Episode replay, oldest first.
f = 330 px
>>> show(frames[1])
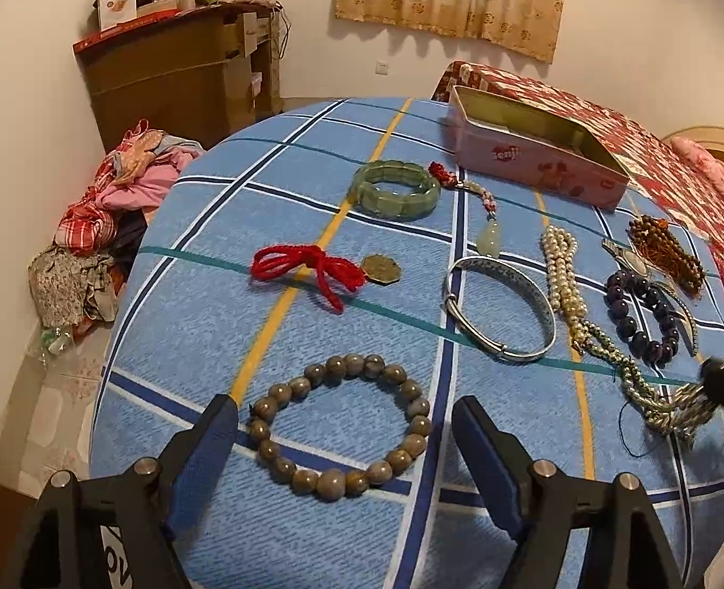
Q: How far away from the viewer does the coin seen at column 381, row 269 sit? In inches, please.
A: roughly 7.1 inches
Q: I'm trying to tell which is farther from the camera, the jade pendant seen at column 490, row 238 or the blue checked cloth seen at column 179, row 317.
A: the jade pendant
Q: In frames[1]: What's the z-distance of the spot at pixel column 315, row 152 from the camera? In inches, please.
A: roughly 10.4 inches
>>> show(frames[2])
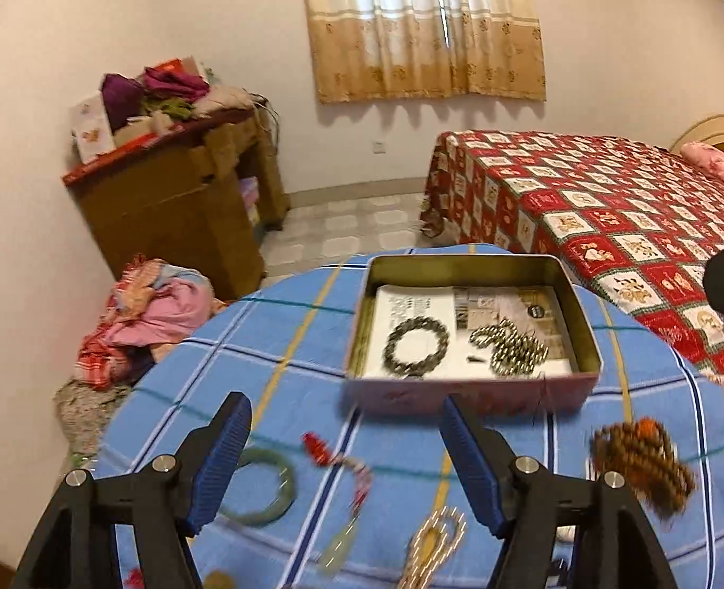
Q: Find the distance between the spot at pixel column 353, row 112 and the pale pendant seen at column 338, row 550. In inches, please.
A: roughly 84.4 inches
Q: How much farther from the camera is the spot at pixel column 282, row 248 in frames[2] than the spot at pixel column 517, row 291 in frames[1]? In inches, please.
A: 62.3 inches
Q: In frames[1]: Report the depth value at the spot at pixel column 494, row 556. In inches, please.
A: roughly 3.2 inches
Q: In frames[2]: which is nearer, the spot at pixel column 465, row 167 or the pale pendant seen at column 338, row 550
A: the pale pendant seen at column 338, row 550
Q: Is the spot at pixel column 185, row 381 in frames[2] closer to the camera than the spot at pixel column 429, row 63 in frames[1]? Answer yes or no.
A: yes
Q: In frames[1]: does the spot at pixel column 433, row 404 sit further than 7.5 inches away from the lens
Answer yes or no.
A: no
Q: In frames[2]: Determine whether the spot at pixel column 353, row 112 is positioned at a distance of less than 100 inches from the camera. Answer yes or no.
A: yes
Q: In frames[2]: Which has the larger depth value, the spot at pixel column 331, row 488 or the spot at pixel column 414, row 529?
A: the spot at pixel column 331, row 488
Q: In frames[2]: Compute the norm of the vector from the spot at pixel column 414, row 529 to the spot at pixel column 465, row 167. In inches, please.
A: roughly 39.0 inches
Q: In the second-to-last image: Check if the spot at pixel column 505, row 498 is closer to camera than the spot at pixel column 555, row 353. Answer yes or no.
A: yes
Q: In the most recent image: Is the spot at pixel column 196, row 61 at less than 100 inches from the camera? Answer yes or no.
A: yes
